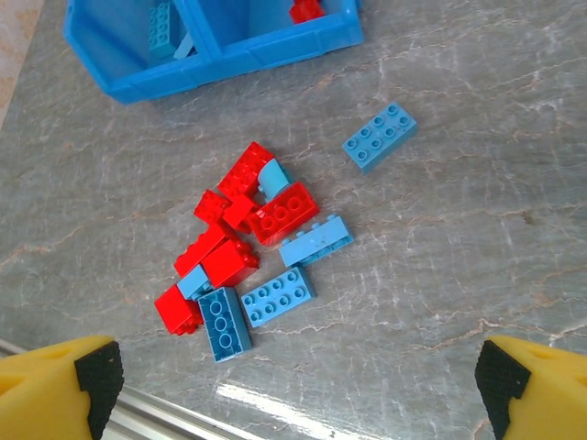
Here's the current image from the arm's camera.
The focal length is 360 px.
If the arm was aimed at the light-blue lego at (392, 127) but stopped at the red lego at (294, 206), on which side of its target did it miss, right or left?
Left.
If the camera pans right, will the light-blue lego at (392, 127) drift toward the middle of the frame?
Yes.
